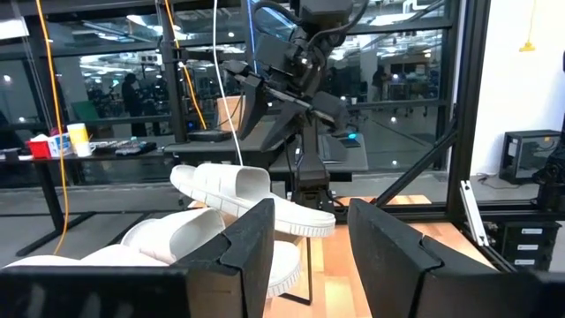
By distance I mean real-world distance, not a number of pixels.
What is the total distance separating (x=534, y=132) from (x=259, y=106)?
12.443 feet

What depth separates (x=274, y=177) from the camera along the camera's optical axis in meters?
1.070

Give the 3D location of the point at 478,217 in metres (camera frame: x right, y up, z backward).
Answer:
(0.439, -0.126, -0.645)

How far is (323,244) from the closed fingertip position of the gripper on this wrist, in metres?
0.586

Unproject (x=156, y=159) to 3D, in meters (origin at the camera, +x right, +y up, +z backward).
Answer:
(-0.862, 0.019, -1.916)

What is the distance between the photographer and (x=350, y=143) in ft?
4.459

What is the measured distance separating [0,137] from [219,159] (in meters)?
4.094

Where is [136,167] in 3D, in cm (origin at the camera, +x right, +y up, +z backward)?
(-189.8, -6.5, -363.3)

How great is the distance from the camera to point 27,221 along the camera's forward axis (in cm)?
277.9

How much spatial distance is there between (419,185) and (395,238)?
10.933ft

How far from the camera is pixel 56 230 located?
8.207 feet

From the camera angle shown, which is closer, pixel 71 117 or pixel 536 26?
pixel 536 26

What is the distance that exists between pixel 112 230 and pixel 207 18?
248.1 centimetres

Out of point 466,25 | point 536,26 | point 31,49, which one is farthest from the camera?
point 31,49

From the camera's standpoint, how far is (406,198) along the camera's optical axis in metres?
0.868

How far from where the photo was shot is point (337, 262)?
590 mm

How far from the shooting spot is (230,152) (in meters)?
1.081

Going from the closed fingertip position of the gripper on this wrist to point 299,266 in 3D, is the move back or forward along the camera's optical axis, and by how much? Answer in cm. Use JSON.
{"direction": "forward", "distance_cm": 19.0}

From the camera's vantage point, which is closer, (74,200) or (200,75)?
(200,75)

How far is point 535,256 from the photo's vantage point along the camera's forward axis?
0.709m

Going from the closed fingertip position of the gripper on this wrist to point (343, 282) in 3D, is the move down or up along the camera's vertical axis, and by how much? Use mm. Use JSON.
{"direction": "down", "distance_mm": 205}

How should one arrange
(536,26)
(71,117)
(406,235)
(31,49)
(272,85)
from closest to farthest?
(406,235) < (272,85) < (536,26) < (31,49) < (71,117)

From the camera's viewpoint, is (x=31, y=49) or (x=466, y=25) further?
(x=31, y=49)

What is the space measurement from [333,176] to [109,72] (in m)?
3.542

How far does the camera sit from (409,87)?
3492 millimetres

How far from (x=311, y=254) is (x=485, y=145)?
337.7 cm

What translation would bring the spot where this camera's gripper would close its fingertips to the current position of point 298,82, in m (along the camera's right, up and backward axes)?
(0.008, 0.123, -0.262)
